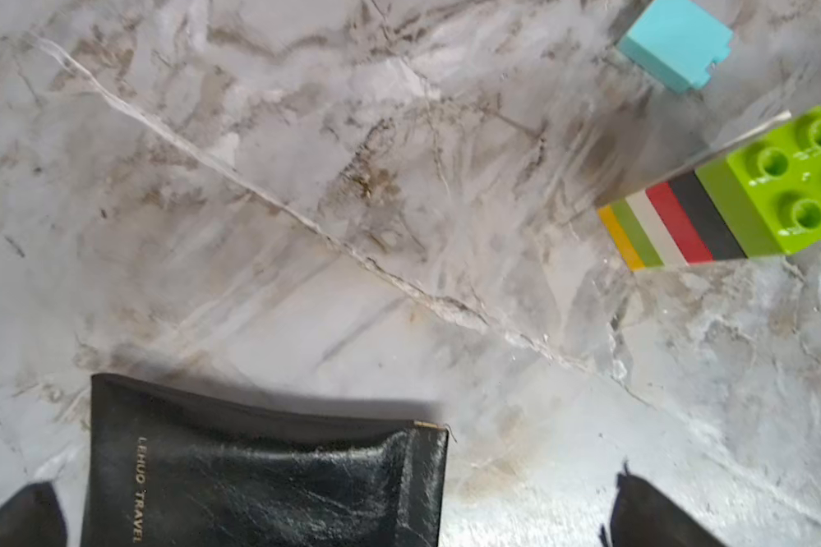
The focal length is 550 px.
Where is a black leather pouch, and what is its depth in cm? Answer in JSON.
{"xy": [265, 502], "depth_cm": 26.2}
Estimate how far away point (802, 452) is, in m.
0.257
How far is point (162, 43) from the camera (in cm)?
32.7
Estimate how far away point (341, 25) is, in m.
0.315
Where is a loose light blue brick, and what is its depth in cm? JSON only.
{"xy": [674, 38], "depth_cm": 27.6}
